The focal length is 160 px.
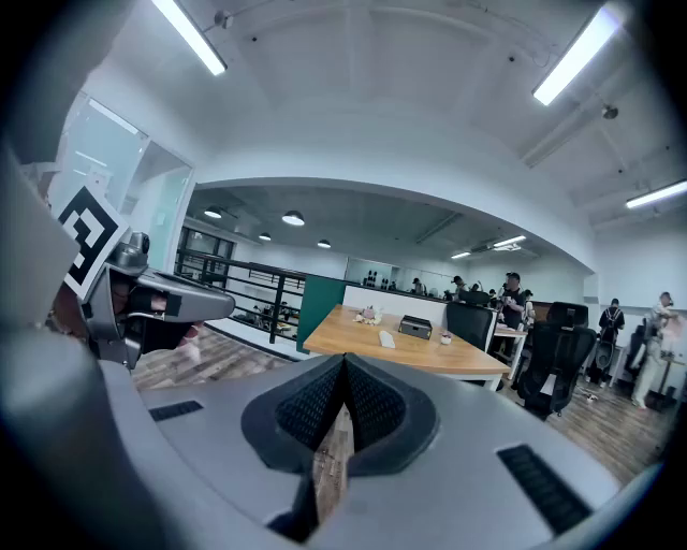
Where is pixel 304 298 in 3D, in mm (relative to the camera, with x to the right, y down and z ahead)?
(-439, 264, 1679)

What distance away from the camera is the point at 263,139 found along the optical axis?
185.3cm

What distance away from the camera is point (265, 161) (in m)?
1.827

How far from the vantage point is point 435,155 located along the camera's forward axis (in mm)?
1646

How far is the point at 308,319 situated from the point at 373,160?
197.4 cm

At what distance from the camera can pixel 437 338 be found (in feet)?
3.070

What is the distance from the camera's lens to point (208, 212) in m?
3.693

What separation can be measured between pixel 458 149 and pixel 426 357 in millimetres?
2565

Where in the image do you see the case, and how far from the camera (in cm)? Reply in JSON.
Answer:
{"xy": [385, 341], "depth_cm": 73.7}

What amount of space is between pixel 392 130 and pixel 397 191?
0.943 metres

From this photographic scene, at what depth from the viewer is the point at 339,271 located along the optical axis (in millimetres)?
6714

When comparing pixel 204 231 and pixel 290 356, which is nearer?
pixel 290 356

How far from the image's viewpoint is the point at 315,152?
69.43 inches

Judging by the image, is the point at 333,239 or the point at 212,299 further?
the point at 333,239

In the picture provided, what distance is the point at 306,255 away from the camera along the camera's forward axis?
265.28 inches

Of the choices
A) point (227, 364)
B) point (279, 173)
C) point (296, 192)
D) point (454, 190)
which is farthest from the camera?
point (296, 192)

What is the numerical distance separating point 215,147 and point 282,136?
144.0cm

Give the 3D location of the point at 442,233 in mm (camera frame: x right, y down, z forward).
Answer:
(3350, -1366, 5035)
